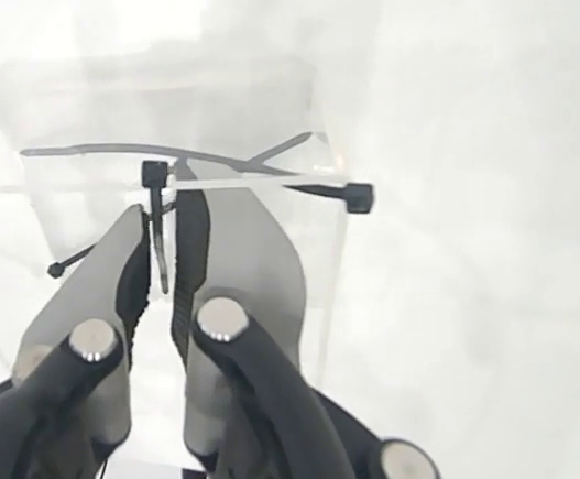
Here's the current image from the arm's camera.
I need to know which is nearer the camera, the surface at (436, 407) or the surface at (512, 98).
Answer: surface at (512, 98)
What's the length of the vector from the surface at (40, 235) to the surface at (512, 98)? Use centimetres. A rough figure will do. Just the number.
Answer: 14
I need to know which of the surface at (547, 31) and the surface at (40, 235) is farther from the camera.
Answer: surface at (40, 235)
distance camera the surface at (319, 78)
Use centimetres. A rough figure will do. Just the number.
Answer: 12
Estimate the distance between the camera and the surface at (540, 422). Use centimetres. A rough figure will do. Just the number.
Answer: 24
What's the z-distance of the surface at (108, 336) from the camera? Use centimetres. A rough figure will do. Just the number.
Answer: 8
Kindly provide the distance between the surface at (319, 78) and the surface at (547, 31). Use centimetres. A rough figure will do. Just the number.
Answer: 5
